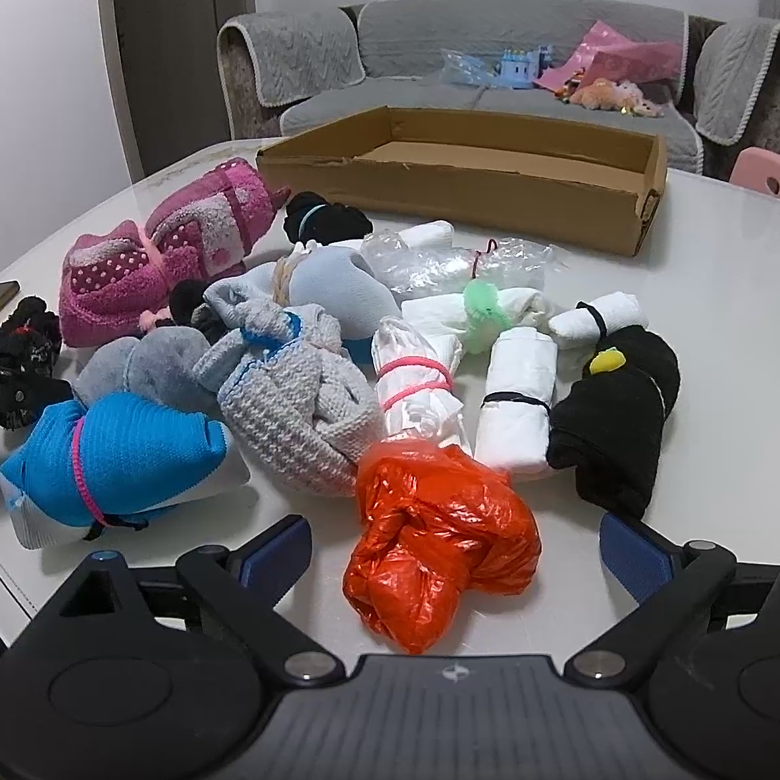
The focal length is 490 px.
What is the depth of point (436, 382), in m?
0.165
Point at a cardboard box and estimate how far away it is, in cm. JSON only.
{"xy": [478, 171], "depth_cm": 27.9}
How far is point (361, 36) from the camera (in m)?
1.419
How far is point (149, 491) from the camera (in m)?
0.131
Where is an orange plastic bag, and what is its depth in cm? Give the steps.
Pixel: (438, 540)
Edges: (360, 538), (537, 563)
Size in pixels = √((537 − 360)² + (563 − 538)²) = 179 px
Real size ≈ 4.7 cm
Distance = focal length × real size ÷ size in pixels = 490 × 4.7 ÷ 179 = 12.9 cm
